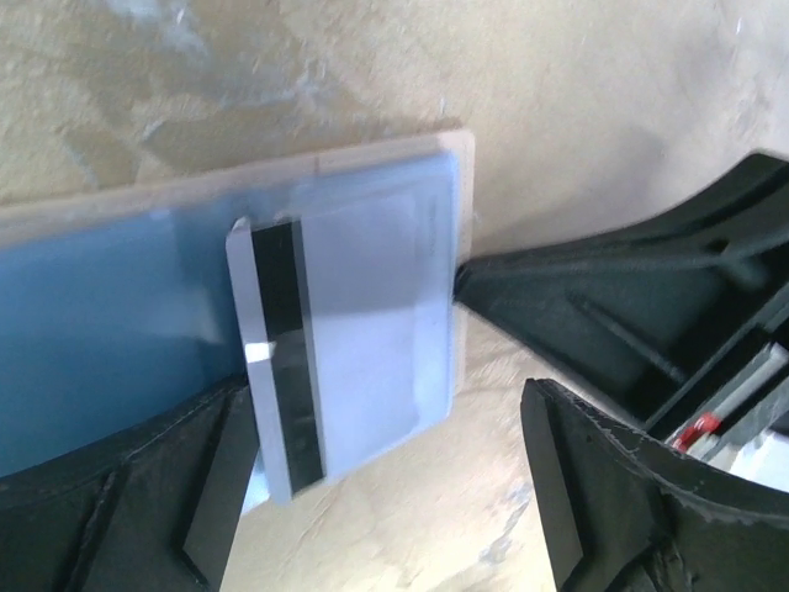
Prompt: Is the separation between the card holder located at (48,316) and the tool tip below 6 inches? (yes/no)
Response: yes

Prompt: How far is the credit card located at (350,334) in front of your fingers, counting only the gripper's forward direction? Answer in a sentence.
Response: In the gripper's forward direction, the gap from the tips to the credit card located at (350,334) measures 0.6 inches.

Prompt: From the wrist camera, does the credit card located at (350,334) show up left or right of the gripper? Answer in a sentence.
Response: Relative to the end effector, the credit card located at (350,334) falls on the left.

